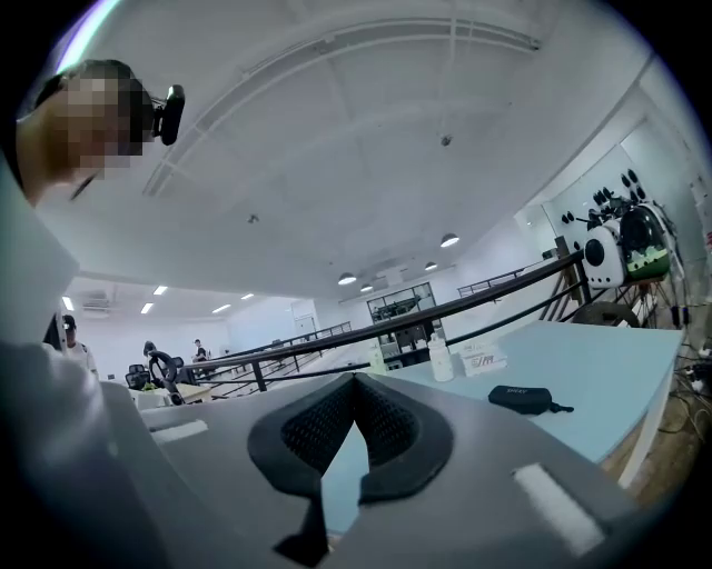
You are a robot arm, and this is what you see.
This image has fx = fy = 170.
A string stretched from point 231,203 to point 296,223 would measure five feet.
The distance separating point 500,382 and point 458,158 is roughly fourteen feet.
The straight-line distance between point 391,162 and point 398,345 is twenty-six feet.
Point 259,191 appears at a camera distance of eight feet.
